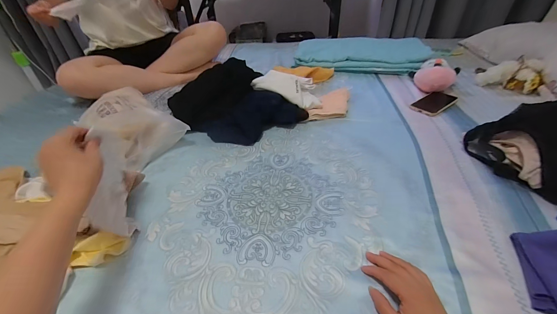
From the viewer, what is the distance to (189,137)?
68.8cm

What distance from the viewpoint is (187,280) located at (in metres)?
0.40

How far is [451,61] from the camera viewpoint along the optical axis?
3.358 feet

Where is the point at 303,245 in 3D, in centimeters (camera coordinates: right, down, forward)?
(4.3, 15.2, 44.6)

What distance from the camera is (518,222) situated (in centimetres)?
45.8

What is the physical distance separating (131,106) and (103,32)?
0.53m

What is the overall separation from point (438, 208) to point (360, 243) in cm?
17.6

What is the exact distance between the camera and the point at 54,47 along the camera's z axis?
1503 millimetres

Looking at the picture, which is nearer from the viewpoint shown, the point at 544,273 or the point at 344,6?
the point at 544,273

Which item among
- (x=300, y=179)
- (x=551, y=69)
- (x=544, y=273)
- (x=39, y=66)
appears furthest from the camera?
(x=39, y=66)

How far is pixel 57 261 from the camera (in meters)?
0.27

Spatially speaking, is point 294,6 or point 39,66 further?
point 294,6

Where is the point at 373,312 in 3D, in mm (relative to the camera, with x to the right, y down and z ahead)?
(134, 219, 366)

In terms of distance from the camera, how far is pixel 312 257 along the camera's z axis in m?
0.43

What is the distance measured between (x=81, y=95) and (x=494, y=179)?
45.60 inches

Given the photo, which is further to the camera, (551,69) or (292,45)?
(292,45)

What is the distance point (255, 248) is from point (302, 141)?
303 millimetres

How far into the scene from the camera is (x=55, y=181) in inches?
13.03

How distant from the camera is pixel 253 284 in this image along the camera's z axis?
394mm

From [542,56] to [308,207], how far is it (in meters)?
0.90

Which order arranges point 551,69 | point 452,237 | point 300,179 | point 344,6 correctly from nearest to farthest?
point 452,237 < point 300,179 < point 551,69 < point 344,6

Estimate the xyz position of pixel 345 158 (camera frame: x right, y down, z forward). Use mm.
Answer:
(155, 3, 600)

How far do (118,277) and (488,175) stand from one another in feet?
2.38
